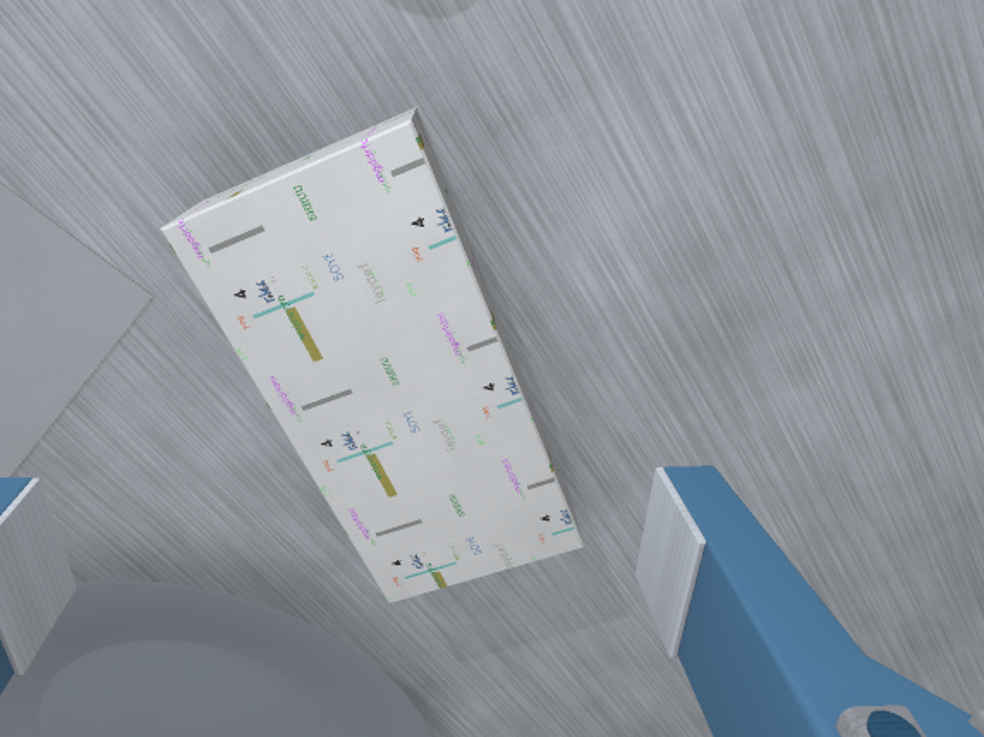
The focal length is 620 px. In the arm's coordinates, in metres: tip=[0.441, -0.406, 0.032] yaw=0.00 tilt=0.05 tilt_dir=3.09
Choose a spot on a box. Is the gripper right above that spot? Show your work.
Box: pixel (383, 358)
Spot straight below the gripper: (394, 317)
Error right in the image ≈ -0.004 m
Error up in the image ≈ -0.014 m
Image right, in the arm's axes = (cos(yaw), sin(yaw)) = (cos(0.00), sin(0.00)) = (1.000, 0.000)
Image up, in the arm's axes = (-sin(yaw), cos(yaw)) = (0.000, 1.000)
Move = error right · image right + error up · image up = -0.004 · (1.000, 0.000) + (-0.014) · (0.000, 1.000) = (-0.004, -0.014) m
Target = tip + move = (0.441, -0.406) + (-0.004, -0.014) = (0.437, -0.420) m
Distance to move = √((-0.004)² + (-0.014)²) = 0.015 m
Lined up (within 0.02 m)? 0.015 < 0.02, so yes
